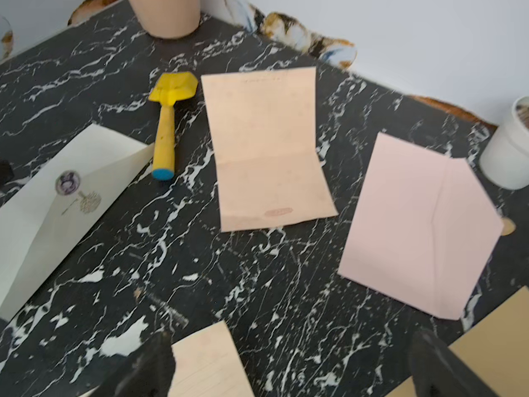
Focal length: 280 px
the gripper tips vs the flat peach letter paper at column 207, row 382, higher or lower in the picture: Higher.
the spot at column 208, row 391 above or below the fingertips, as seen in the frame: Below.
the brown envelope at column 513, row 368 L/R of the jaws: Right.
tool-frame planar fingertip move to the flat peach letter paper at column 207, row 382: 2.6 inches left, 5.3 inches down.
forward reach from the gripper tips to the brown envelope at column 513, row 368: 4.2 inches.
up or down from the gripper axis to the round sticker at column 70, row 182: Down.
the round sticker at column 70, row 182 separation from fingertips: 11.7 inches.
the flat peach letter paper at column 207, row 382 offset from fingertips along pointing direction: 2.6 inches.
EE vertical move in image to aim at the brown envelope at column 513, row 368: Down.
